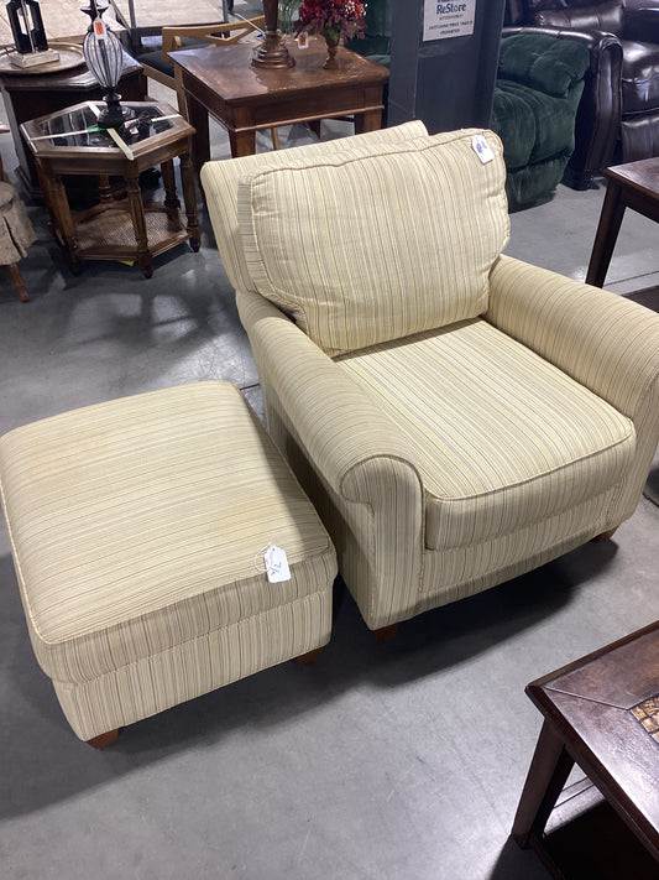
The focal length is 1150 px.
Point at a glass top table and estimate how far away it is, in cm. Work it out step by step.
Pixel: (121, 161)
Endpoints: (56, 112), (194, 250)
Size in pixels = √((194 - 56)² + (250 - 112)²) = 195 px
Real size ≈ 59.9 cm
Depth = focal length · real size / size in pixels = 1150 · 59.9 / 195 = 353.3 cm
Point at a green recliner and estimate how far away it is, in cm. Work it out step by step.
Pixel: (537, 112)
Endpoints: (528, 206), (544, 35)
Size in pixels = √((544 - 528)² + (206 - 35)²) = 172 px
Real size ≈ 60.3 cm
Depth = focal length · real size / size in pixels = 1150 · 60.3 / 172 = 403.2 cm
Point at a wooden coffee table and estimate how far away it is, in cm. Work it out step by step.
Pixel: (273, 92)
Endpoints: (187, 94), (382, 87)
Size in pixels = √((382 - 187)² + (94 - 87)²) = 195 px
Real size ≈ 59.3 cm
Depth = focal length · real size / size in pixels = 1150 · 59.3 / 195 = 349.7 cm
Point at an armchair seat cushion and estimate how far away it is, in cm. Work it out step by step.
Pixel: (493, 431)
Endpoints: (343, 357), (605, 488)
Size in pixels = √((605 - 343)² + (488 - 357)²) = 293 px
Real size ≈ 62.2 cm
Depth = focal length · real size / size in pixels = 1150 · 62.2 / 293 = 244.1 cm
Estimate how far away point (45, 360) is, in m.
3.31
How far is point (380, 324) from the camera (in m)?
2.62
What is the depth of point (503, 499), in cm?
232.7
